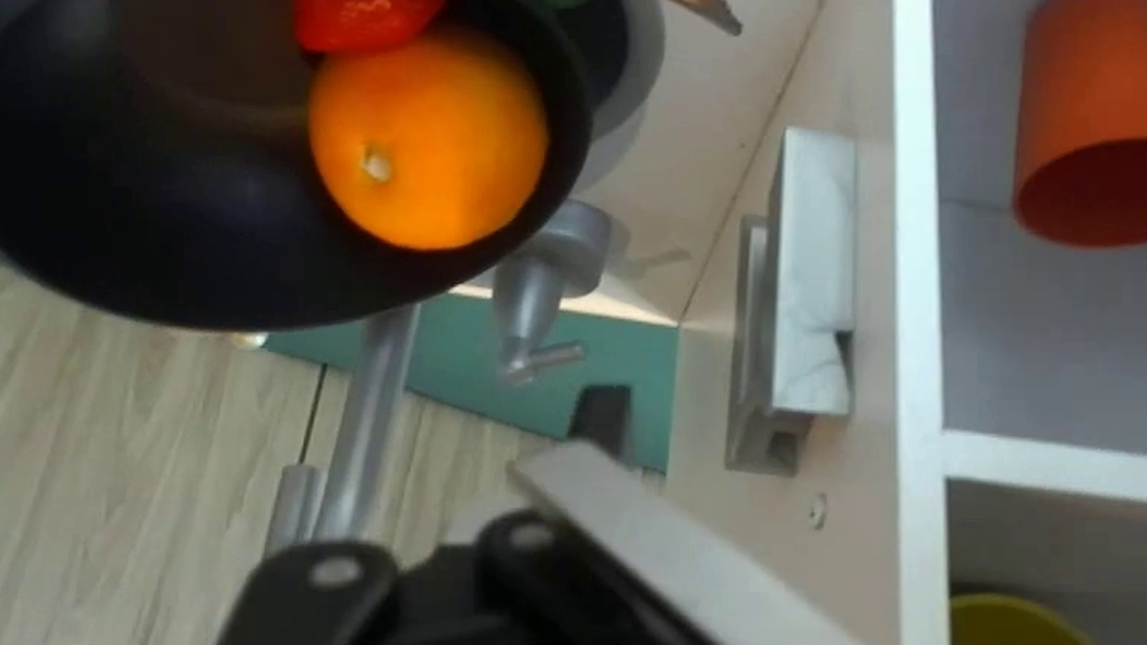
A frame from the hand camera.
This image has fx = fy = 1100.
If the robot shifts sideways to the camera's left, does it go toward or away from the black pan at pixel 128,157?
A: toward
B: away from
A
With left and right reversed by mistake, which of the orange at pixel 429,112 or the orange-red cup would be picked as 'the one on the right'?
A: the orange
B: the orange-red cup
A
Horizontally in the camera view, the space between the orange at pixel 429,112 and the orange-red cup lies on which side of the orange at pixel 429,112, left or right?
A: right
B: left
A
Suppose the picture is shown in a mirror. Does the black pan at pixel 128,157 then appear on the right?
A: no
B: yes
B
